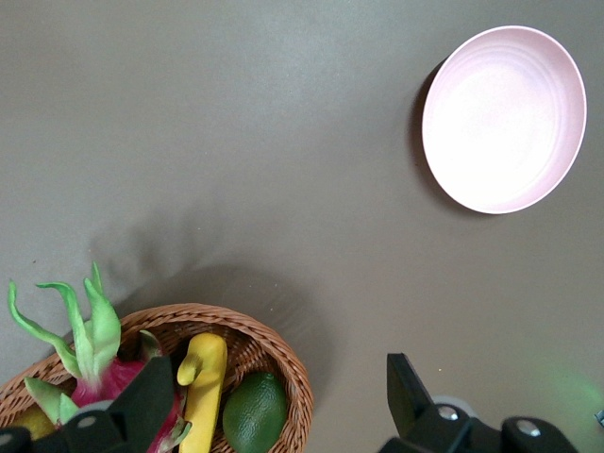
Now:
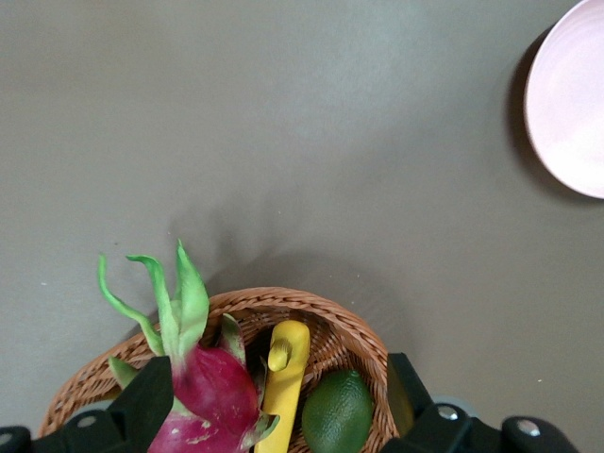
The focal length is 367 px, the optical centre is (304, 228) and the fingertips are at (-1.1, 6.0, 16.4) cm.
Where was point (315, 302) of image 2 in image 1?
[228, 316]
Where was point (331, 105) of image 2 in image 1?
[246, 127]
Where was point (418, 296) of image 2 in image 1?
[332, 302]
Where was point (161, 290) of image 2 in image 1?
[74, 313]
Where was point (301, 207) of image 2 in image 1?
[220, 223]
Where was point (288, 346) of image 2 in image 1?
[197, 361]
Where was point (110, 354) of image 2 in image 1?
[29, 373]
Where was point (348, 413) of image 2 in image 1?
[261, 413]
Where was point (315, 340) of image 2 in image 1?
[236, 346]
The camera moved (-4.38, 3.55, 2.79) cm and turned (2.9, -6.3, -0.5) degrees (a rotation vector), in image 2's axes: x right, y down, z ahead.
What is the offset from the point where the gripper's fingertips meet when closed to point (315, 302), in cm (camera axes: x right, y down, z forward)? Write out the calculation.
Match in image 1: (228, 316)
Lens distortion: small
Without the rotation = (228, 316) rotated by (-2.9, 6.3, 0.5) degrees = (268, 334)
Shift in x = 268 − 315 = -47 px
Pixels from centre = 268 − 304 = -36 px
Depth = (focal length × move right − pixels from centre × move ahead) / shift = (367 × (-4.38) − (-36) × 2.79) / (-47) = (-1607.46 − (-100.44)) / (-47) = -1507.02 / (-47) = 32.1 cm
Right of the camera = (x − centre x) × depth / focal length = (315 − 304) × 32.1 / 367 = 1.0 cm
Down from the camera = (y − centre y) × depth / focal length = (302 − 228) × 32.1 / 367 = 6.5 cm
From the fingertips = (right, down, depth) − fingertips = (1.0, 6.5, 32.1) − (-1.1, 6.0, 16.4) = (2.1, 0.5, 15.7) cm
Between the fingers? no
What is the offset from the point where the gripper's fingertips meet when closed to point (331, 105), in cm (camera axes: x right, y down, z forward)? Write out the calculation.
Match in image 1: (246, 127)
Lens distortion: small
Without the rotation = (246, 127) rotated by (-2.9, 6.3, 0.5) degrees = (288, 147)
Shift in x = 288 − 331 = -43 px
Pixels from centre = 288 − 304 = -16 px
Depth = (focal length × move right − pixels from centre × move ahead) / shift = (367 × (-4.38) − (-16) × 2.79) / (-43) = (-1607.46 − (-44.64)) / (-43) = -1562.82 / (-43) = 36.3 cm
Right of the camera = (x − centre x) × depth / focal length = (331 − 304) × 36.3 / 367 = 2.7 cm
Down from the camera = (y − centre y) × depth / focal length = (105 − 228) × 36.3 / 367 = -12.2 cm
From the fingertips = (right, down, depth) − fingertips = (2.7, -12.2, 36.3) − (-1.1, 6.0, 16.4) = (3.8, -18.2, 19.9) cm
Between the fingers? no
